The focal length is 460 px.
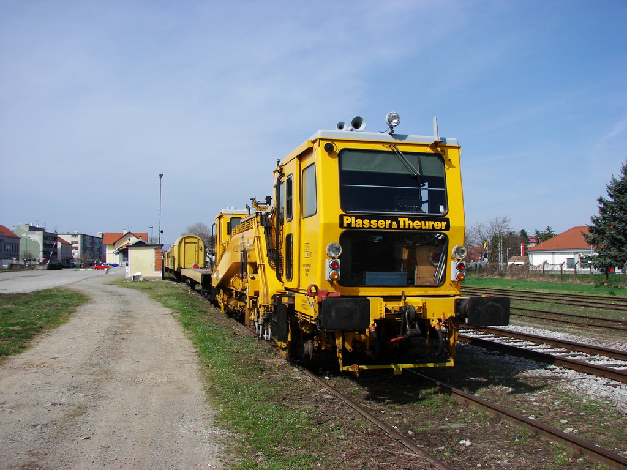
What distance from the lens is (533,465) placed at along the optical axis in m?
4.11

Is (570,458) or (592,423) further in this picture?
(592,423)

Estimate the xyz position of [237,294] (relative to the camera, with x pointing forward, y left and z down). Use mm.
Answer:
(12656, 2078, 1610)

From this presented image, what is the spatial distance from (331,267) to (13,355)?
618cm

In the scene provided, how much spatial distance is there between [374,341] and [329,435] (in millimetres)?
1361

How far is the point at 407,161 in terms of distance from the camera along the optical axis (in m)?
6.38

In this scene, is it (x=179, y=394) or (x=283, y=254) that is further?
(x=283, y=254)

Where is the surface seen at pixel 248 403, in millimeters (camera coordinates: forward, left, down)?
(5680, 798, 2063)

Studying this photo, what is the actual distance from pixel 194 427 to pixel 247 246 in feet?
18.0

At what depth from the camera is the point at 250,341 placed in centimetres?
1008

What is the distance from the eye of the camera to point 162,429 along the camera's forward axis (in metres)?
4.87

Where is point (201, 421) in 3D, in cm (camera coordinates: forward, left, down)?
(512, 124, 206)

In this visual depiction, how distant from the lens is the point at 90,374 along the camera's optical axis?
23.3ft

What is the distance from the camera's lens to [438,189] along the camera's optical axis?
255 inches

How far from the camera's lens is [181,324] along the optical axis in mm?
12438

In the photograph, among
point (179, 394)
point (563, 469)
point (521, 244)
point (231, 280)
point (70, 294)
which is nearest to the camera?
point (563, 469)

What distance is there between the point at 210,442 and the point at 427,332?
3098mm

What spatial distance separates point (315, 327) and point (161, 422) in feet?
7.32

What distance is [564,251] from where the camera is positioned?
6444 centimetres

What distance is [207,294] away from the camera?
62.3 feet

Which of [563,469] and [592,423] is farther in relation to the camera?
[592,423]

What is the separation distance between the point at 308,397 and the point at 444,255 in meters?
2.63

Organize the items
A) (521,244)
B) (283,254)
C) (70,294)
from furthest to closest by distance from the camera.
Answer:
(521,244) > (70,294) > (283,254)
